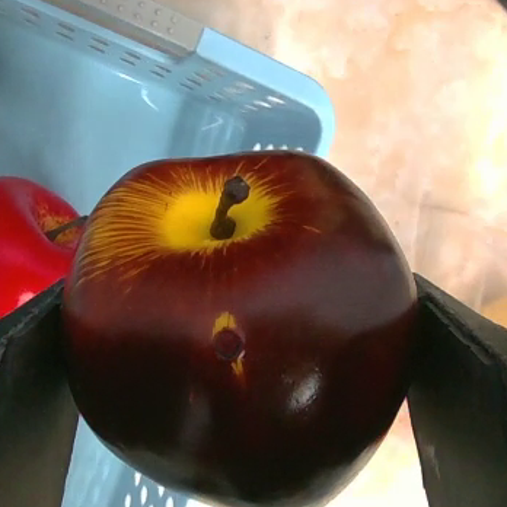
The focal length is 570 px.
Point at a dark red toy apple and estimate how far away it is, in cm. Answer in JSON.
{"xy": [241, 295], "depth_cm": 9.4}
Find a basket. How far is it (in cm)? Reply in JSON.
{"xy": [92, 82], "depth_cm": 27.9}
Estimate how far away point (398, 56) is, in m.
0.331
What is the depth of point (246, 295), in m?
0.094
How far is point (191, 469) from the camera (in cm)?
9.4
